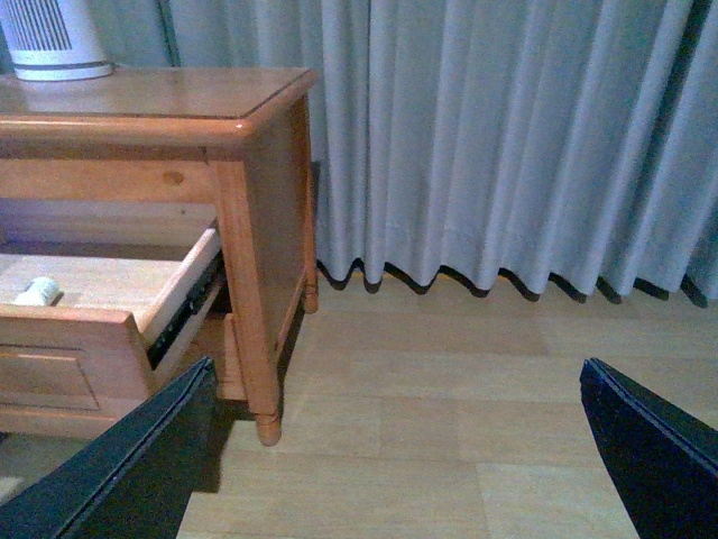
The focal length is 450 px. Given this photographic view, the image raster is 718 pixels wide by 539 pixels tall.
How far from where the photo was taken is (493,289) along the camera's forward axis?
43.54 inches

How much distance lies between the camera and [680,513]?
2.89 inches

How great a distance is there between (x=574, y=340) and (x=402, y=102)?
60.9cm

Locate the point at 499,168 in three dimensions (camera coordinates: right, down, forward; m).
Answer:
(0.278, -0.209, 0.882)

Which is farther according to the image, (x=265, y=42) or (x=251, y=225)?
(x=265, y=42)

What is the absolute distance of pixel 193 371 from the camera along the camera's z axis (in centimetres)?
9.3

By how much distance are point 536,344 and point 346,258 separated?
0.463m

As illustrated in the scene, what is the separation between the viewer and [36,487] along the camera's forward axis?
64 millimetres

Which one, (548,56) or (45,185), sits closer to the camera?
(45,185)

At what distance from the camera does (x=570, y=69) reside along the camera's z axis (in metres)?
0.813

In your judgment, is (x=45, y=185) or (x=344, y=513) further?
(x=344, y=513)

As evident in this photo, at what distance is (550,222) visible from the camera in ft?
3.055

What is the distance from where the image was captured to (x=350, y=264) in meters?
1.090

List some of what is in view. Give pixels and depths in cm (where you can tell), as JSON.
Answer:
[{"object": "drawer", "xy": [107, 290], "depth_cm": 49.9}, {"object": "medicine bottle", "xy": [37, 294], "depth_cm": 43.0}, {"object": "nightstand", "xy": [158, 100]}]

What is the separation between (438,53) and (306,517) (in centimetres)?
80.1

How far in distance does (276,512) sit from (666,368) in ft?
2.548

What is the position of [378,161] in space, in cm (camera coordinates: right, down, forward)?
(3.9, -22.8, 89.8)

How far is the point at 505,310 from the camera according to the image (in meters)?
1.035
